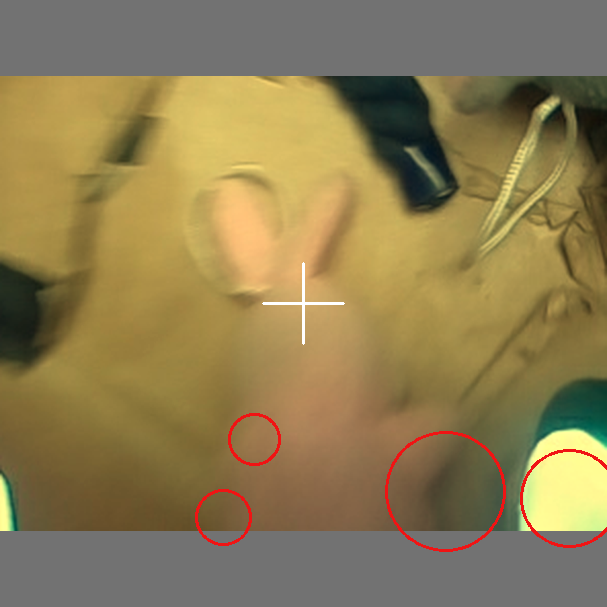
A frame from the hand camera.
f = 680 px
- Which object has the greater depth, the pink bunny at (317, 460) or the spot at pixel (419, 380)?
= spot at pixel (419, 380)
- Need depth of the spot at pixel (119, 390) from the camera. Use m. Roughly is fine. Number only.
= 0.17
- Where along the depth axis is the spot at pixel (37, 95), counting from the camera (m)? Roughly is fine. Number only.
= 0.17
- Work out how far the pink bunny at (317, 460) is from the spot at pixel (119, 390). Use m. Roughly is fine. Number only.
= 0.06
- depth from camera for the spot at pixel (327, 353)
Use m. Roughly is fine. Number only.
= 0.14
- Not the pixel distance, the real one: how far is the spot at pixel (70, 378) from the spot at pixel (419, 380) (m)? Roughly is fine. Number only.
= 0.09
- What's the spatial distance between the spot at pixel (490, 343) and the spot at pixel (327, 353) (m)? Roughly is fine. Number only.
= 0.05
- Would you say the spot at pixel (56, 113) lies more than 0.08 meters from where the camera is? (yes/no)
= Yes
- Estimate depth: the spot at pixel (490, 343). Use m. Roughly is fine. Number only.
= 0.17
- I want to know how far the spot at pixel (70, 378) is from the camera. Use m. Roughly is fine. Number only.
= 0.17
